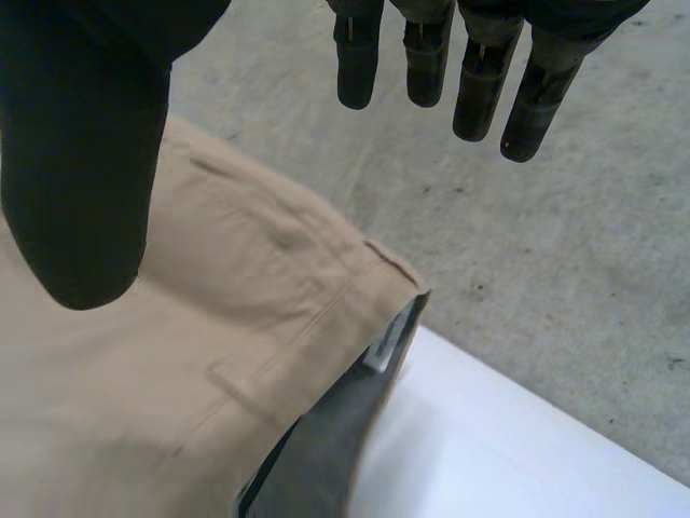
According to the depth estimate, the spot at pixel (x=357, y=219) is 570 mm from the camera.
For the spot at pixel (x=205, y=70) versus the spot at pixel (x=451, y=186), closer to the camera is the spot at pixel (x=451, y=186).
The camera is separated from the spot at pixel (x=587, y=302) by 459 mm.
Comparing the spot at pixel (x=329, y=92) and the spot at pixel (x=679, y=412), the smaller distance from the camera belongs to the spot at pixel (x=679, y=412).
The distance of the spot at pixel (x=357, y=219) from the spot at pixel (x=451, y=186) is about 130 mm.
